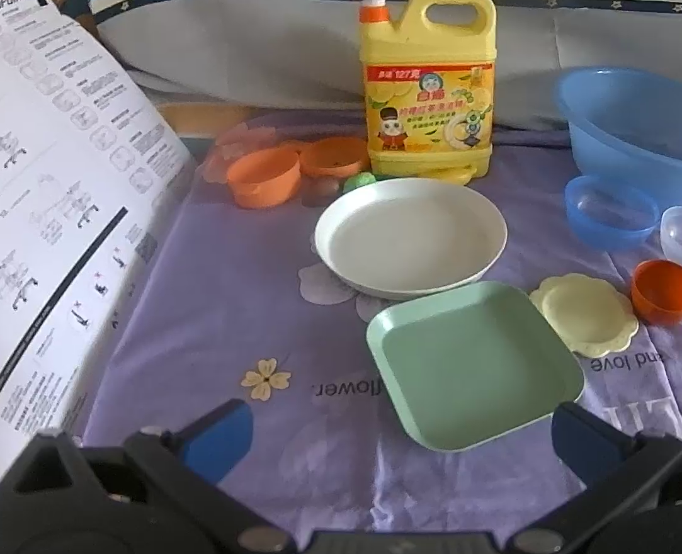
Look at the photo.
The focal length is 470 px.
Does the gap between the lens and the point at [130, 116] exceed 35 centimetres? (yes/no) yes
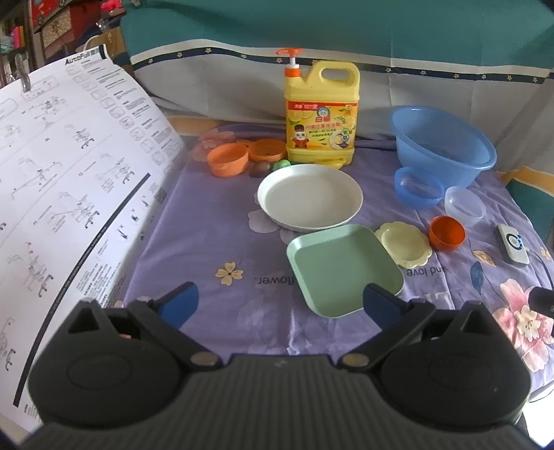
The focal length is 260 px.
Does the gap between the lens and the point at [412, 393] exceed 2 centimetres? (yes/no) yes
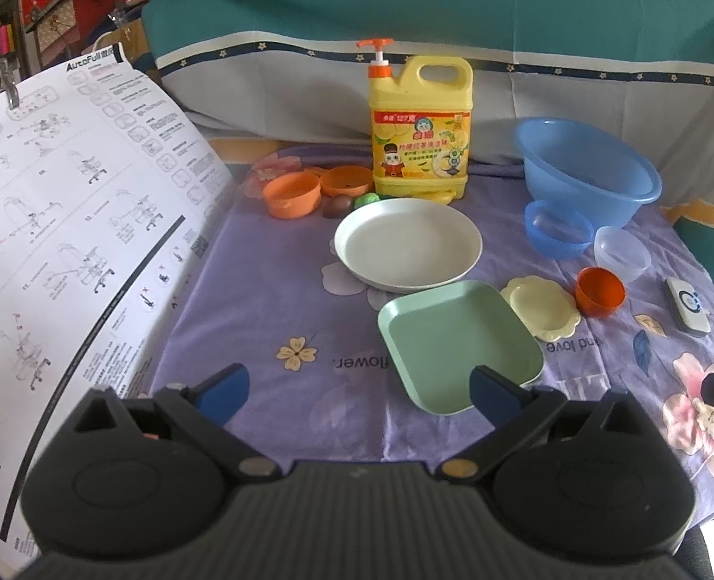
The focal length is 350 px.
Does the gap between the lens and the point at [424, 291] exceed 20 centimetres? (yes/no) yes
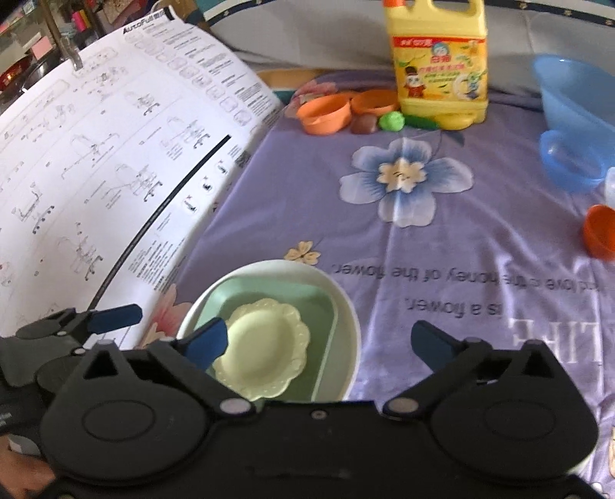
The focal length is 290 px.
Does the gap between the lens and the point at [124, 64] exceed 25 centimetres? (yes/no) yes
